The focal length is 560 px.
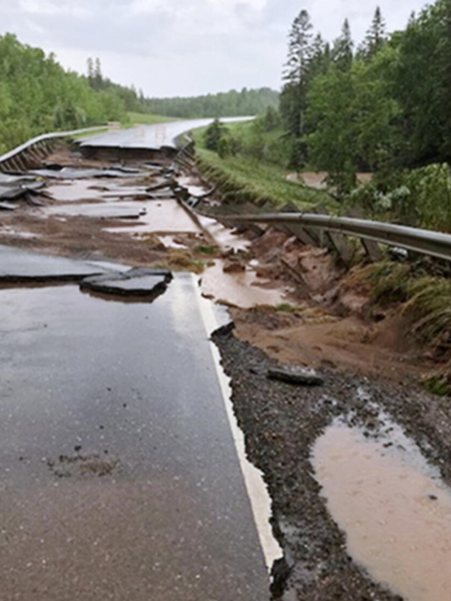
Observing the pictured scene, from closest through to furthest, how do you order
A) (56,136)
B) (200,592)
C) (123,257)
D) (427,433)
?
1. (200,592)
2. (427,433)
3. (123,257)
4. (56,136)

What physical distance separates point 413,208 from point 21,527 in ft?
24.0

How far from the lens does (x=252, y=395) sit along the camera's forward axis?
145 inches

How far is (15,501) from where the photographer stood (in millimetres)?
2490

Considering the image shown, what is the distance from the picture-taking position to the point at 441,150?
3265 centimetres

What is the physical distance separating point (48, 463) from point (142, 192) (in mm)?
16301

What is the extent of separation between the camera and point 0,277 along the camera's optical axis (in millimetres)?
6477

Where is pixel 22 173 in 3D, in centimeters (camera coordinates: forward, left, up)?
(2125, 752, 473)

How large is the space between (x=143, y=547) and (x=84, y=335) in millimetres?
2806

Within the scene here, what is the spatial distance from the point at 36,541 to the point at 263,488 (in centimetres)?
100

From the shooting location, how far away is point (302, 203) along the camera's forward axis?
46.8ft

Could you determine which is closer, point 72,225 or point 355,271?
point 355,271

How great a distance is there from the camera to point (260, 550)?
217 centimetres

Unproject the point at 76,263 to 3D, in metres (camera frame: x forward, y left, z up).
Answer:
(7.44, 1.95, 0.49)

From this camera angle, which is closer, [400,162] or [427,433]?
[427,433]

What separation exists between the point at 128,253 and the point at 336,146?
36884mm

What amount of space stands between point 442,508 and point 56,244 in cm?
753

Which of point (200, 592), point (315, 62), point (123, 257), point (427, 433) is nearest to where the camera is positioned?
point (200, 592)

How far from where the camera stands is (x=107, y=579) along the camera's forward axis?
202 cm

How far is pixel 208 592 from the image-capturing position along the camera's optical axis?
1956 millimetres

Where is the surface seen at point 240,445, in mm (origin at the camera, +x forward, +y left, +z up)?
(3015, -81, -783)

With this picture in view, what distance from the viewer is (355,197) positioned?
38.1 feet

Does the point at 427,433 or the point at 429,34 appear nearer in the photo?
the point at 427,433
